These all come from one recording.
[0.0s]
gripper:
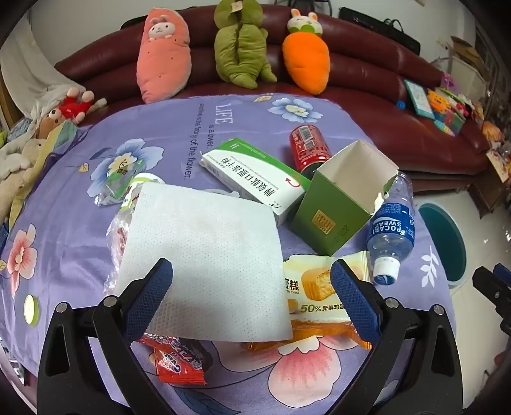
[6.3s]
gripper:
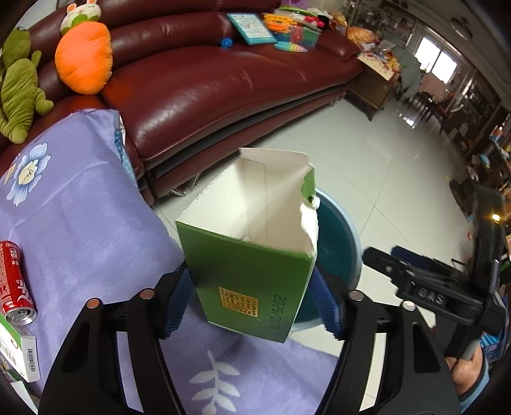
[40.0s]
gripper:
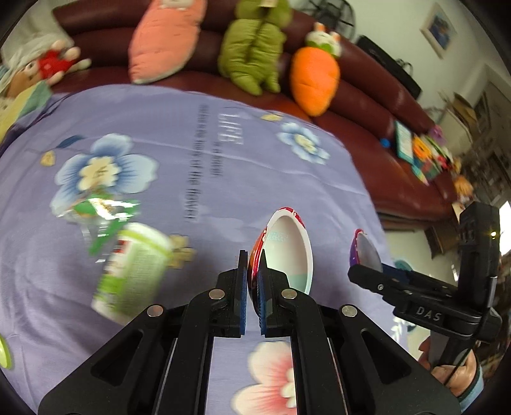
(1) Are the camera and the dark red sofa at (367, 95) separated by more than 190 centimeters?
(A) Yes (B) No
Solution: B
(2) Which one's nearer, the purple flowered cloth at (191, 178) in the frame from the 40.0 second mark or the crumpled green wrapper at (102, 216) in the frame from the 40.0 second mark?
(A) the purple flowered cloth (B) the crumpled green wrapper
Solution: B
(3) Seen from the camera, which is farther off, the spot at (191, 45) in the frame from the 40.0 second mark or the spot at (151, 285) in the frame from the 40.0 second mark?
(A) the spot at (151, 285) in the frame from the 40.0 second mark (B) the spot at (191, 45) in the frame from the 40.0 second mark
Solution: B
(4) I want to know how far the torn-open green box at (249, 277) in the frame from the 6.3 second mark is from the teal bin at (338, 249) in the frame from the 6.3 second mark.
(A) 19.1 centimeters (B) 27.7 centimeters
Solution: B
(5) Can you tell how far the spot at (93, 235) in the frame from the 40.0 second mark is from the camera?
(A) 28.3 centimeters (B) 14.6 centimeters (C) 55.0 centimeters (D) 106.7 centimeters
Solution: B
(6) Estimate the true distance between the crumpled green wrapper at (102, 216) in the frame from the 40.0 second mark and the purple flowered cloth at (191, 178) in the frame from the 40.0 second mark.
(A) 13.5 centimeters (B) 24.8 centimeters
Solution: A
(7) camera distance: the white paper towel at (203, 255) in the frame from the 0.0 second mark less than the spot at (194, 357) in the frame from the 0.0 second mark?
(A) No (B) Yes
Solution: A
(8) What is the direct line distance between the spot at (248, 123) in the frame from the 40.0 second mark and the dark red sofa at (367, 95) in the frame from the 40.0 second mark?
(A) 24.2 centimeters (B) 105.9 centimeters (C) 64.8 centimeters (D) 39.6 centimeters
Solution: B
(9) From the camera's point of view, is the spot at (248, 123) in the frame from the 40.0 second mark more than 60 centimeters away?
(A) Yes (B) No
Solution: B
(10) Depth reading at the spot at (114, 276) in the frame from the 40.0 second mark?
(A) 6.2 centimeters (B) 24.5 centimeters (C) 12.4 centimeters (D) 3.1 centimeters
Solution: C
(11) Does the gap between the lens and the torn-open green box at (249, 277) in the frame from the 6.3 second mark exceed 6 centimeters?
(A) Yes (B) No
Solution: A
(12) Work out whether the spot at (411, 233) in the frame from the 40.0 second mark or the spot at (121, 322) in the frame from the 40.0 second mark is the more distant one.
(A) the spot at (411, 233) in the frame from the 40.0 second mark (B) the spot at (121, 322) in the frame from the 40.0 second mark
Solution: A
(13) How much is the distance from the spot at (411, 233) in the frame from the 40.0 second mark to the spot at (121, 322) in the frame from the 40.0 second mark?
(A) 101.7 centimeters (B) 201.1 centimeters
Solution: B
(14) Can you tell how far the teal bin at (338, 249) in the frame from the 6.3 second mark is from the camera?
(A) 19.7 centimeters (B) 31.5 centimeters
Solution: B
